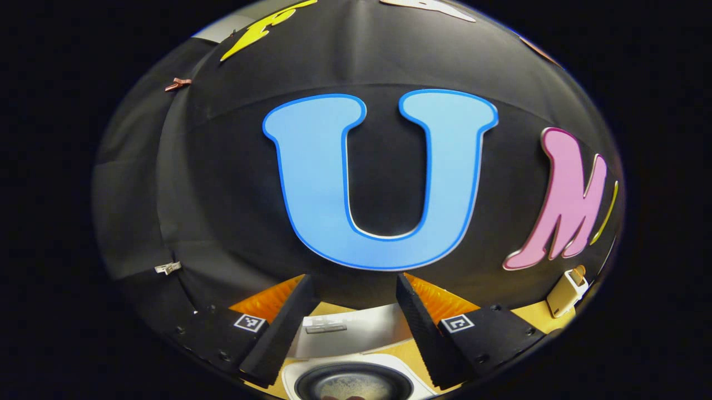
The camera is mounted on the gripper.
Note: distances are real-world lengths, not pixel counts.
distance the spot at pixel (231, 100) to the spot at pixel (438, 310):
458 mm
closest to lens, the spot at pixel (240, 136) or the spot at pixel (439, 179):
The spot at pixel (439, 179)
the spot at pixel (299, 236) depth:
284 mm
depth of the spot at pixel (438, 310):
83 mm
